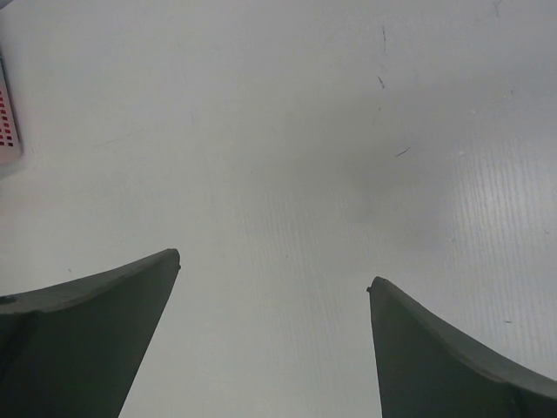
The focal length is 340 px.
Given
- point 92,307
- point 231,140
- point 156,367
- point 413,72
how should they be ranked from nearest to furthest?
point 92,307
point 413,72
point 231,140
point 156,367

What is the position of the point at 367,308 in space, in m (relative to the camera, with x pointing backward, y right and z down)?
(-0.350, 0.091, 0.098)

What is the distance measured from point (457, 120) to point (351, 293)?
0.627 feet

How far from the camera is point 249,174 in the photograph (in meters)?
0.37

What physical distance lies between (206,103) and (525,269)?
34.9cm

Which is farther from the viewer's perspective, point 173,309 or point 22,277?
point 22,277

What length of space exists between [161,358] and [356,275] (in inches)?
12.81

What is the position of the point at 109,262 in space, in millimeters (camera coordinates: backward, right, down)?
(-497, -251, 72)

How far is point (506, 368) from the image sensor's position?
73mm

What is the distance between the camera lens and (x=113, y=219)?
47.5cm

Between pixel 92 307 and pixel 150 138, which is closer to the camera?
pixel 92 307

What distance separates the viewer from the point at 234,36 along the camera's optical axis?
1.143 ft

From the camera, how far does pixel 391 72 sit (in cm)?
29.7

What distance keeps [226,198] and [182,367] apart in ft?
0.86

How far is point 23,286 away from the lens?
60.6cm

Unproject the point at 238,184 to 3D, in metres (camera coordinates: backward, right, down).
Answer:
(-0.382, -0.045, -0.033)

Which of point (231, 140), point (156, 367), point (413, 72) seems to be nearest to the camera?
point (413, 72)

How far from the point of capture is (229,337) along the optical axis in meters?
0.43

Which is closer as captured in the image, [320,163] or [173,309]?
[320,163]

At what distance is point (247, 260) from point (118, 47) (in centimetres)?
30.4

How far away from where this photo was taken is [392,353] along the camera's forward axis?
0.12 m

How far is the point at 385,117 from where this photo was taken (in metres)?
0.31

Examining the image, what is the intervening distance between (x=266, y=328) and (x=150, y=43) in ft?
1.19
